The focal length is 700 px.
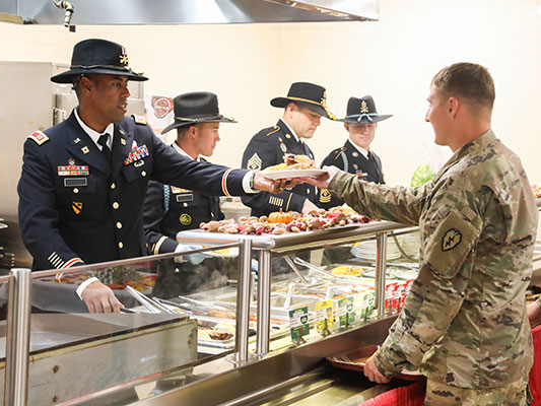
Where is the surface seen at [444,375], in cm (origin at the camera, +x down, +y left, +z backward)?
(51, -52, -207)

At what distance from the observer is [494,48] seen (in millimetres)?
7431

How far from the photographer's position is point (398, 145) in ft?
26.0

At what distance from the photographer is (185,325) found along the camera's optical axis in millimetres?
1907

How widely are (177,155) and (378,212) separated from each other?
0.91 m

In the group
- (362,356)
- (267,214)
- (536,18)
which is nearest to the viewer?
(362,356)

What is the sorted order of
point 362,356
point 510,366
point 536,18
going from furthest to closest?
point 536,18, point 362,356, point 510,366

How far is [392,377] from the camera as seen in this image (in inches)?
89.3

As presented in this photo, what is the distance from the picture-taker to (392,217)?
2.40 meters

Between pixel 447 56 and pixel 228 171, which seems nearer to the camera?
pixel 228 171

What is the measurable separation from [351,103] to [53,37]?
253 cm

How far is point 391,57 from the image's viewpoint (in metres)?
8.03

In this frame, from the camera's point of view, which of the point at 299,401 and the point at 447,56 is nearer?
the point at 299,401

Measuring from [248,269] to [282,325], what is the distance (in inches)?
14.0

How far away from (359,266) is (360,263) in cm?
1

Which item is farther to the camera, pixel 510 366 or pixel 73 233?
pixel 73 233

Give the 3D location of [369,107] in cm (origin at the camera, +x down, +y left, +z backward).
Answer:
(-71, -73, -511)

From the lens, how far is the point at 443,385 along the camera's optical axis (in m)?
2.09

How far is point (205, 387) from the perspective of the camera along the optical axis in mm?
1946

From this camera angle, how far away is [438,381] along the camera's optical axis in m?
2.09

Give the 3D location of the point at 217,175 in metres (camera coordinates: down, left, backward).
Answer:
(-0.11, 0.21, -2.84)

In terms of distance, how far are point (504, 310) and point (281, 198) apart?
6.13 ft

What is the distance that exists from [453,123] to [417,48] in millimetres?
6076
